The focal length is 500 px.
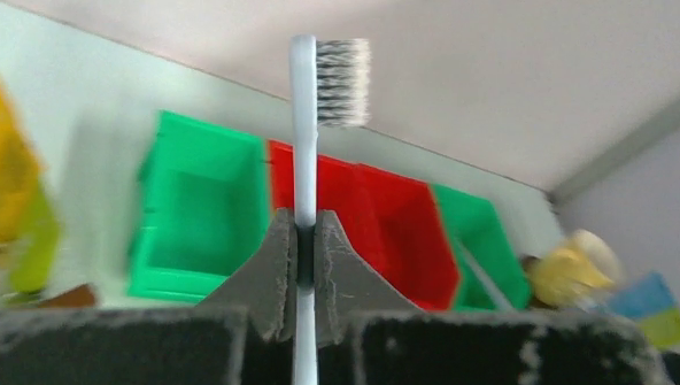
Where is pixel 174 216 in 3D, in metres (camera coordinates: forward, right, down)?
(0.522, -0.178, 0.025)

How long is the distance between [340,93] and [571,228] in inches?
41.03

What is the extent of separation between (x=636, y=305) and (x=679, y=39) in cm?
42.8

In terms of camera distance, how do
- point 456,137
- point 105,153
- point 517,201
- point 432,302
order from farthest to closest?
point 517,201 > point 456,137 > point 432,302 > point 105,153

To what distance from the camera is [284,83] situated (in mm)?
735

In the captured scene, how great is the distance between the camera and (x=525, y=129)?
2.930 feet

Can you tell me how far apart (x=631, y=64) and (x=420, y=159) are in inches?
14.41

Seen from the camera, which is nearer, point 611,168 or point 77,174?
point 77,174

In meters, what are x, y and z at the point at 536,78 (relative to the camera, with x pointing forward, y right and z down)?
(0.798, 0.316, -0.184)

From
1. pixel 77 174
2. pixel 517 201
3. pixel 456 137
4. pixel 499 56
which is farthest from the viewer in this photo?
pixel 517 201

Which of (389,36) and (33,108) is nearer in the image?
(33,108)

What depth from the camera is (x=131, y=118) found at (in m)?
0.57

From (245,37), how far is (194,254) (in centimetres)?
31.7

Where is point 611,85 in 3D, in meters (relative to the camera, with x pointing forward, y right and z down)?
(0.834, 0.453, -0.180)

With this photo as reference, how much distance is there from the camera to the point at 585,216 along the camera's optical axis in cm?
101.2

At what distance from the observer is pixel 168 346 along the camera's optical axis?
0.03m

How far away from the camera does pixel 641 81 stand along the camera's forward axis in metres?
0.83

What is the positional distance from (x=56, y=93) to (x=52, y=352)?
23.42 inches

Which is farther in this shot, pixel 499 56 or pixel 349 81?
pixel 499 56

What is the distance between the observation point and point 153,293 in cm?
43.5

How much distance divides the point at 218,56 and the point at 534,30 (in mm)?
460

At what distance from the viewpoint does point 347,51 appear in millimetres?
106

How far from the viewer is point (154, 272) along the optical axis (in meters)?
0.43
